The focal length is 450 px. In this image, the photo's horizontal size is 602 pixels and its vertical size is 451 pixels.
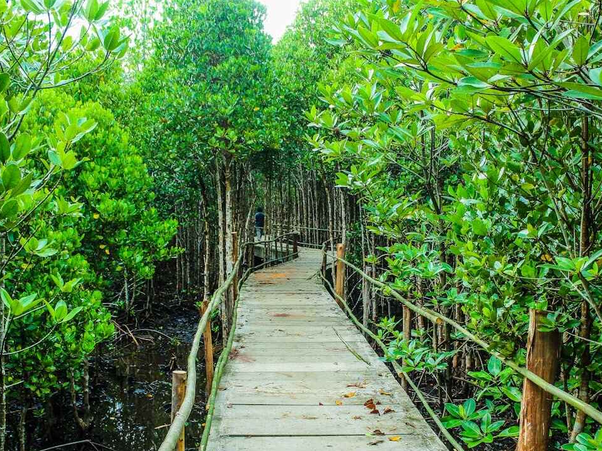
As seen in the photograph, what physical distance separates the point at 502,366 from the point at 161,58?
9.18 m

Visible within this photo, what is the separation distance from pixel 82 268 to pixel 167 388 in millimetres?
4468

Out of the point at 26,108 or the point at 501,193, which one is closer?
the point at 26,108

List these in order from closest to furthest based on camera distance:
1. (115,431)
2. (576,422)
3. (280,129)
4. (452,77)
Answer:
(452,77) → (576,422) → (115,431) → (280,129)

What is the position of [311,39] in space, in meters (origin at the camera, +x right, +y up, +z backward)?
(0.31, 5.59, -13.54)

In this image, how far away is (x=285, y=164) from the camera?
43.7ft

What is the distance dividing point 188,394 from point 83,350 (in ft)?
13.6

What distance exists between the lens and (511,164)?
2.39m

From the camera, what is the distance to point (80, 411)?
774 centimetres

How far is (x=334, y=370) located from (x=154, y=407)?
5.72 m

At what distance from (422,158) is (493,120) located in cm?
216

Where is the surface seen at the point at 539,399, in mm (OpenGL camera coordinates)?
(1060, -773, -1957)

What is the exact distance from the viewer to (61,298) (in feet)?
17.7

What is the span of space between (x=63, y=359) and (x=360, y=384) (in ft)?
12.6

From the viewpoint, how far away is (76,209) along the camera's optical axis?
3.18 metres

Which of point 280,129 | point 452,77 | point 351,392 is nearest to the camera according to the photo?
point 452,77

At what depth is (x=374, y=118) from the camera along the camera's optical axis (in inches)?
125

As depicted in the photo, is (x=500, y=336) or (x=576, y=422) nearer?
(x=576, y=422)

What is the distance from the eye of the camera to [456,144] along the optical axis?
3236 millimetres

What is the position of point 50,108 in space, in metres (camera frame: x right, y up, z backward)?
(-3.70, 1.73, -6.76)

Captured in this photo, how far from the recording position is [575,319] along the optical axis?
2.18 m

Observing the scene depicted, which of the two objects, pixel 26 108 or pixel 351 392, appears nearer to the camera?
pixel 26 108

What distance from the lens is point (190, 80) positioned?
9.34 meters
